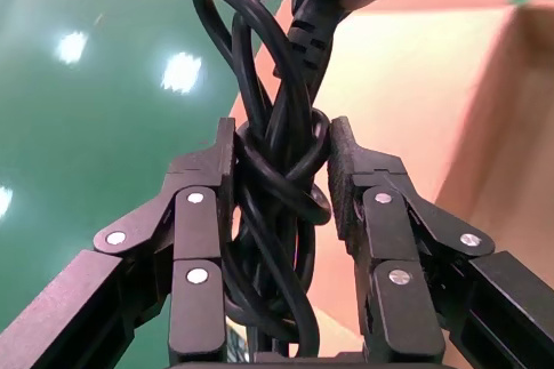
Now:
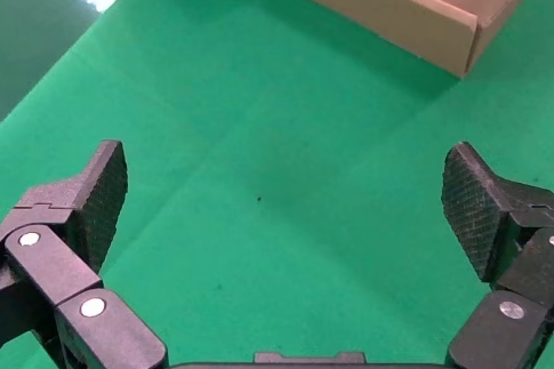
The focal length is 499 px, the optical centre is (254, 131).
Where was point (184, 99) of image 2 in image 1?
out of view
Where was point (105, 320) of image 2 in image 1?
on the gripper
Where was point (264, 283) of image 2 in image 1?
out of view
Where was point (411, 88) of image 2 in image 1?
out of view
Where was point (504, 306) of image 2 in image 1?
on the gripper
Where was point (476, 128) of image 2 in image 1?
out of view
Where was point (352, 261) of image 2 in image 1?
out of view
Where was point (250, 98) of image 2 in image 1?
out of view
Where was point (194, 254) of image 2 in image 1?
out of view
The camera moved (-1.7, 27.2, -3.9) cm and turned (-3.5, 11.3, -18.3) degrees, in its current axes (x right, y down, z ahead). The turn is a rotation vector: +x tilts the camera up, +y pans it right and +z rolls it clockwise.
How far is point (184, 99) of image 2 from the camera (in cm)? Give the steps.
Same point in image 1: out of view, so can't triangulate
Depth: about 35.8 cm
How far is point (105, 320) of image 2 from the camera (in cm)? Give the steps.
Same point in image 1: it moves with the camera, so can't triangulate
Depth: about 8.2 cm
